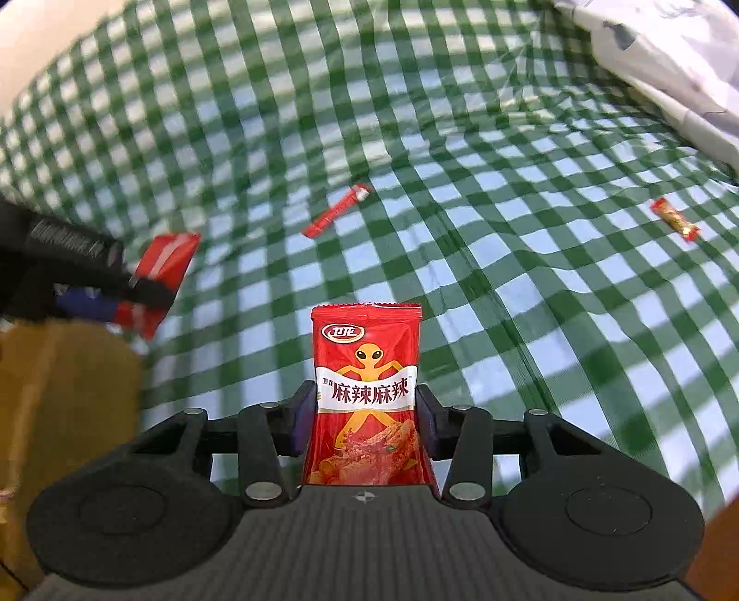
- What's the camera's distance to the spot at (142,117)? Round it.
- about 16 in
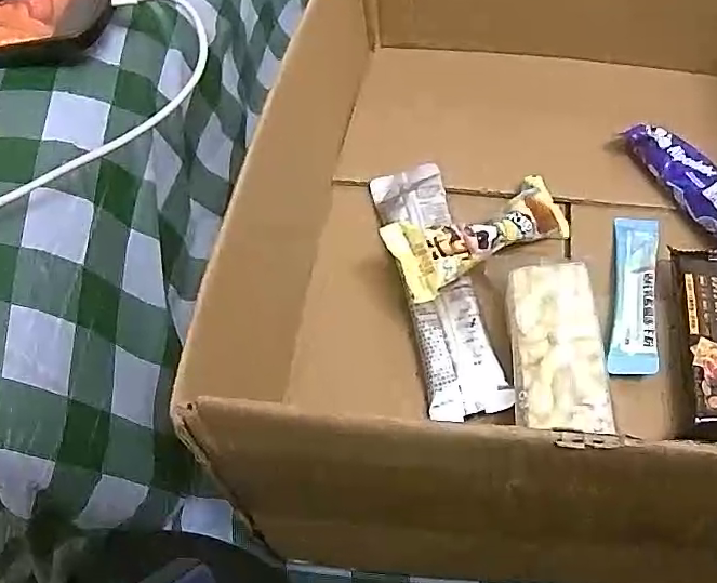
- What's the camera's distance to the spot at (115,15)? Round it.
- about 16 in
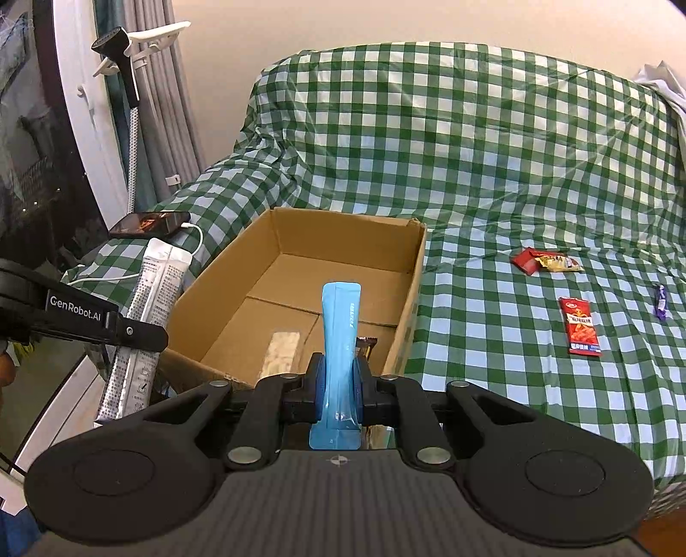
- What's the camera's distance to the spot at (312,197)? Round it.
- about 31 in
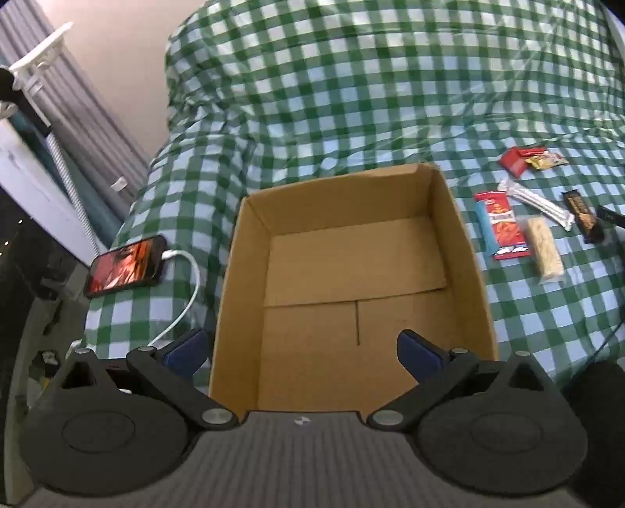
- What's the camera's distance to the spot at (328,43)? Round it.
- about 19 in
